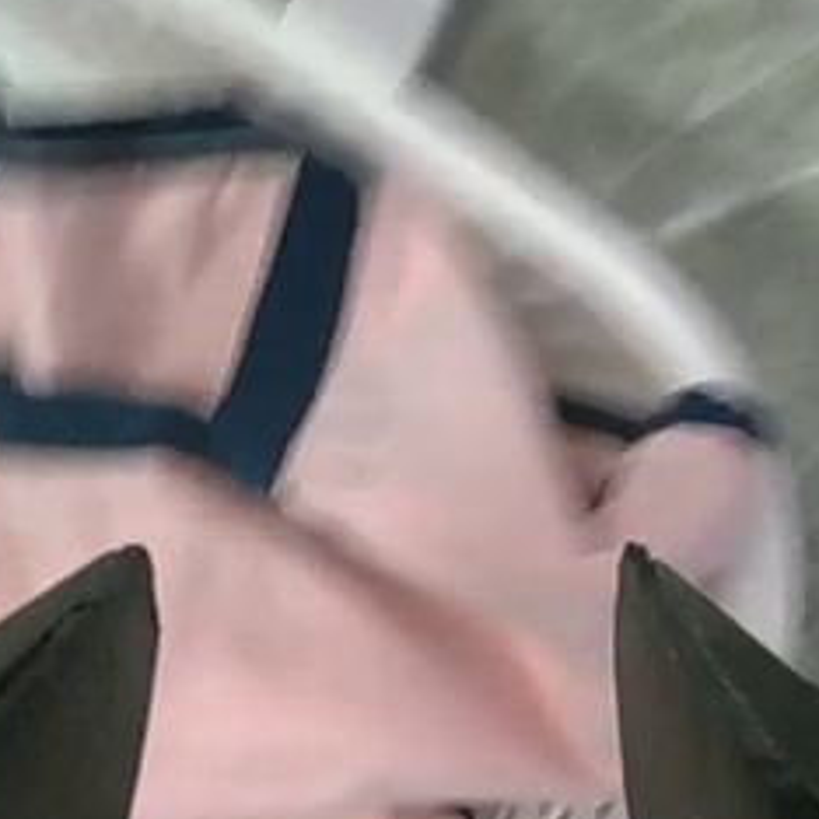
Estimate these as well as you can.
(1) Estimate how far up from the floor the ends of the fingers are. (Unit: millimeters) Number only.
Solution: 170
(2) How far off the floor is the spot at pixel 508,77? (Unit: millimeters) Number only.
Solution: 0
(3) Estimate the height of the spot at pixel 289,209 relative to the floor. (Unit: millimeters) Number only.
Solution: 69
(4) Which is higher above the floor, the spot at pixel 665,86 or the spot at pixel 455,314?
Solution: spot at pixel 455,314
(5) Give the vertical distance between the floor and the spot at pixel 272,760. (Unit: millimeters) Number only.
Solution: 78
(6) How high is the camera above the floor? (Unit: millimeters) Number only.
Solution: 317
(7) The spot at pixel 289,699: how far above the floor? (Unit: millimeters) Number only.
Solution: 80
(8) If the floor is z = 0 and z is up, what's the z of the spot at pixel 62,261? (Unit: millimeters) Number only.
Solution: 64
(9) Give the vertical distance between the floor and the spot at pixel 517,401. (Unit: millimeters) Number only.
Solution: 83
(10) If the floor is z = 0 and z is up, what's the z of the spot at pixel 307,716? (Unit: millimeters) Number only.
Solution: 80
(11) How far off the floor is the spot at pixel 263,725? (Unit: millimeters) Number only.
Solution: 78
